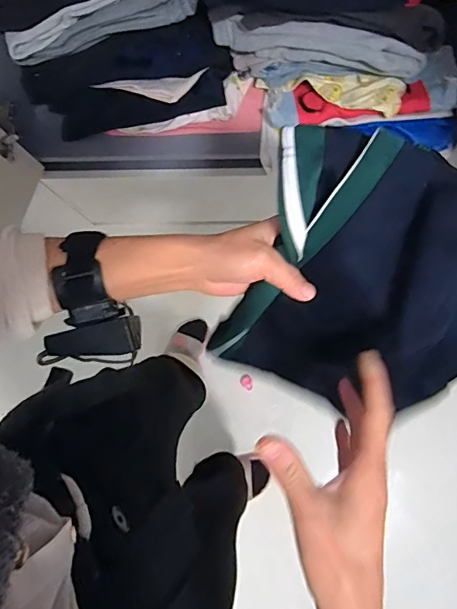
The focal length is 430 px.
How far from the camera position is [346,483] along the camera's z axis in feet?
1.008

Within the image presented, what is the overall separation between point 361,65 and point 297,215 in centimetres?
44.5

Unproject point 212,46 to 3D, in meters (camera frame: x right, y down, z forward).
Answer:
(-0.028, -0.450, 0.675)

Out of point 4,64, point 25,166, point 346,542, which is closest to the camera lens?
point 346,542

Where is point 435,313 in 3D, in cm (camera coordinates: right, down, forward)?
(16.1, 0.3, 33.3)

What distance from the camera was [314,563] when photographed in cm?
29.3

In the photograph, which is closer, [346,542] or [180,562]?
[346,542]

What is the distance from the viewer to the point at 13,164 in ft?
2.463

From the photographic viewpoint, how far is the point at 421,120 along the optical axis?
67.3cm

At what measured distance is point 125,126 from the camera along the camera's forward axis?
75.8cm

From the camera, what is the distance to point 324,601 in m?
0.291

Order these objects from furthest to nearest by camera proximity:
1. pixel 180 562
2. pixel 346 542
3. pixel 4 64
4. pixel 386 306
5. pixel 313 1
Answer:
pixel 4 64 > pixel 313 1 > pixel 180 562 > pixel 386 306 > pixel 346 542

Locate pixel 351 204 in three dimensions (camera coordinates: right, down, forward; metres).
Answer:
(0.088, -0.074, 0.297)

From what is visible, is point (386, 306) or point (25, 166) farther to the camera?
point (25, 166)

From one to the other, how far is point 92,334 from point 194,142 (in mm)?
520

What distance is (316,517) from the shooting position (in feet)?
0.985

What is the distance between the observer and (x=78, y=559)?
0.378 m

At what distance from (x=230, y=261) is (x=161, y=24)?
50.8 centimetres

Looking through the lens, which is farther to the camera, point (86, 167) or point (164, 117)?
point (86, 167)

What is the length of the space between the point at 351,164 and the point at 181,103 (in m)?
0.541

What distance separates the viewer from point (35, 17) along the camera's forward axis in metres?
0.611

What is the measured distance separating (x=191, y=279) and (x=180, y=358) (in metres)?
0.819

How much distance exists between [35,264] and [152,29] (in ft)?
1.653
